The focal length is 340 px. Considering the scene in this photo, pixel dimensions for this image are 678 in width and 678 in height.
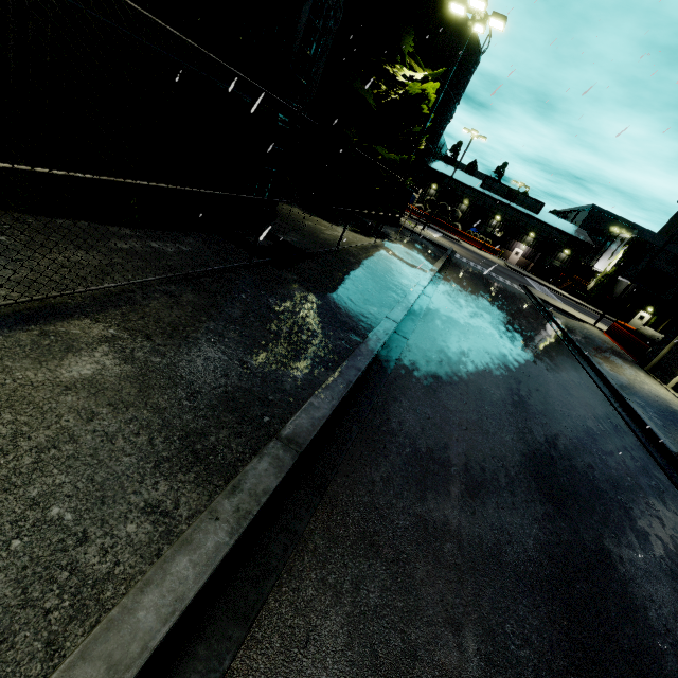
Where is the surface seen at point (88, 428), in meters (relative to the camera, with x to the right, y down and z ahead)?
(-2.22, 0.79, 3.01)

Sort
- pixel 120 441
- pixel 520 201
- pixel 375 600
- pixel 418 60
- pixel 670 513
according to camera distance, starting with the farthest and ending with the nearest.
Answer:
pixel 520 201 > pixel 418 60 > pixel 670 513 > pixel 120 441 > pixel 375 600

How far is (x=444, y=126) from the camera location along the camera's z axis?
981 inches

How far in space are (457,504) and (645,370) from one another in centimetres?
2159

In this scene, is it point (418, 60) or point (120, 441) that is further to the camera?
point (418, 60)

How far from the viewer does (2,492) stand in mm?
2412

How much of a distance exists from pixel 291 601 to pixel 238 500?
830mm

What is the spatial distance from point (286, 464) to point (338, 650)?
1.40m

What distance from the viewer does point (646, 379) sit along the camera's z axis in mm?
16938

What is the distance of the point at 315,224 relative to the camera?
1357cm

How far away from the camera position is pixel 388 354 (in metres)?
6.76

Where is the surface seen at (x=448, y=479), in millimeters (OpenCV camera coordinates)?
(1445, 1850, 4469)

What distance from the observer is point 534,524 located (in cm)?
443

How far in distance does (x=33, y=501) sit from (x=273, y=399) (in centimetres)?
255

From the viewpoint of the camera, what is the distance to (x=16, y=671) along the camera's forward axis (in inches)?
74.1

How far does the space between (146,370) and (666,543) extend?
804 centimetres

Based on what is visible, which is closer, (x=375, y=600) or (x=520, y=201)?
(x=375, y=600)

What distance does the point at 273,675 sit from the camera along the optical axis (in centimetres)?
217

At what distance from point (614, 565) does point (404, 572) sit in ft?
11.1

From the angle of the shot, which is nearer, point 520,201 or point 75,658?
point 75,658

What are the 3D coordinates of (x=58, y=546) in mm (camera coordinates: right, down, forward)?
(-1978, 1462, 2393)

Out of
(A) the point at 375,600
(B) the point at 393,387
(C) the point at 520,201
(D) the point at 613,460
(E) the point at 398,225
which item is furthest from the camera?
(C) the point at 520,201

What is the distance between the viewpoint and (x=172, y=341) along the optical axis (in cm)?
435
